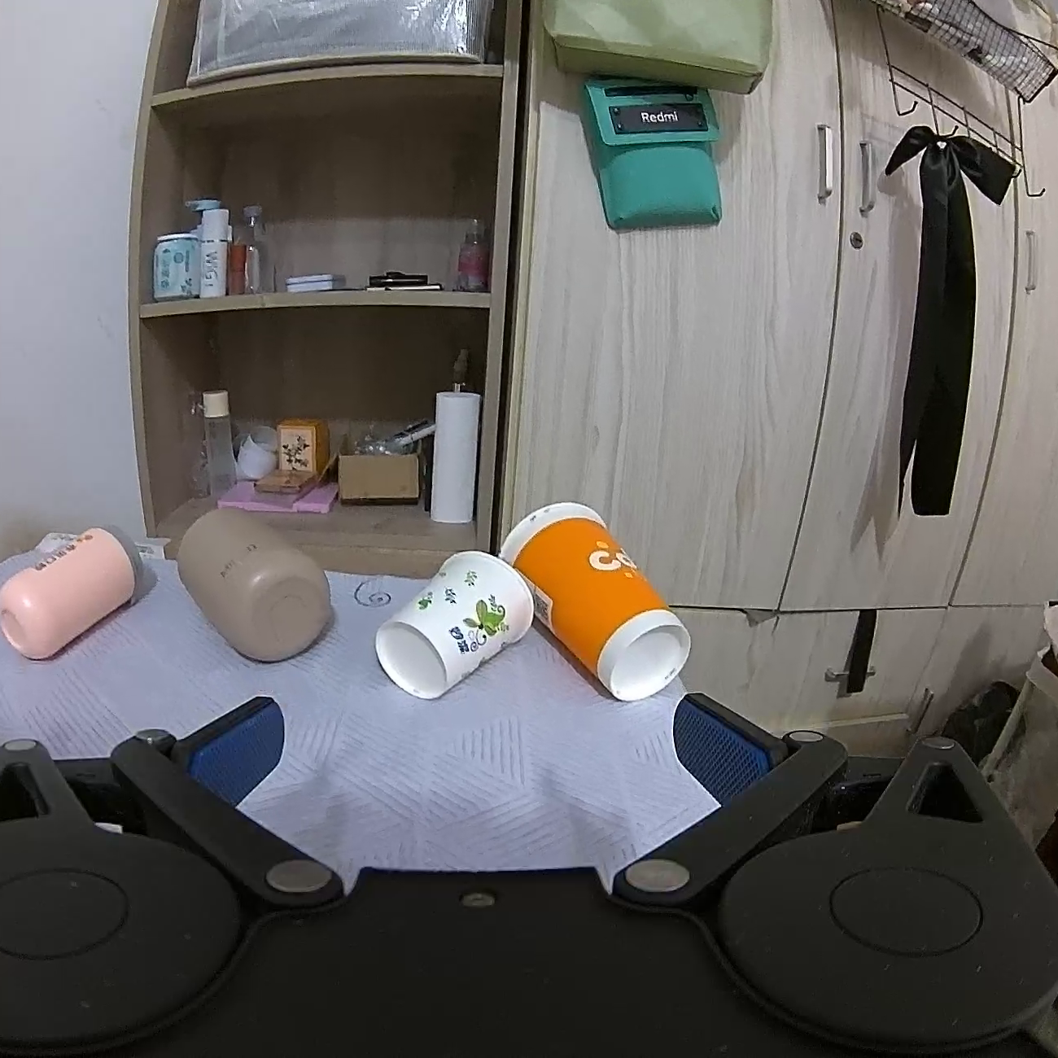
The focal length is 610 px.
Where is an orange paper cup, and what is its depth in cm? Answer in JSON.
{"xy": [593, 598], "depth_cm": 36.4}
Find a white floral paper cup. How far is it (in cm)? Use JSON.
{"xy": [455, 622], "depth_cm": 33.6}
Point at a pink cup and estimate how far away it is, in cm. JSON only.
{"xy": [67, 600], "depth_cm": 33.7}
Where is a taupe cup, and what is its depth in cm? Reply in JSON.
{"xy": [251, 585], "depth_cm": 33.6}
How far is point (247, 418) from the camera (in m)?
0.981
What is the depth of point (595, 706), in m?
0.352
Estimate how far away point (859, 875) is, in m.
0.050
